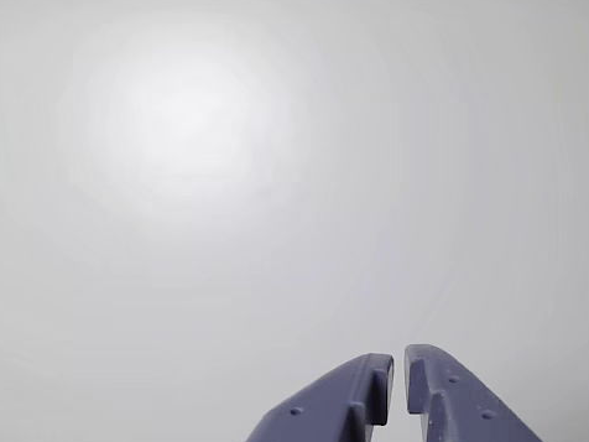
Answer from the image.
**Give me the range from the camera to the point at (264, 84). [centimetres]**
31.4 centimetres.

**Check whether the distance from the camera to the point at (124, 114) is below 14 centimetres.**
No.

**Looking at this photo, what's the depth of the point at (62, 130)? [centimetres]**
31.5 centimetres.

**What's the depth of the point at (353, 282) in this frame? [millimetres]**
304 millimetres.

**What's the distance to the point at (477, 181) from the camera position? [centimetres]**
30.6 centimetres.

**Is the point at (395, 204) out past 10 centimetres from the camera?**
Yes.

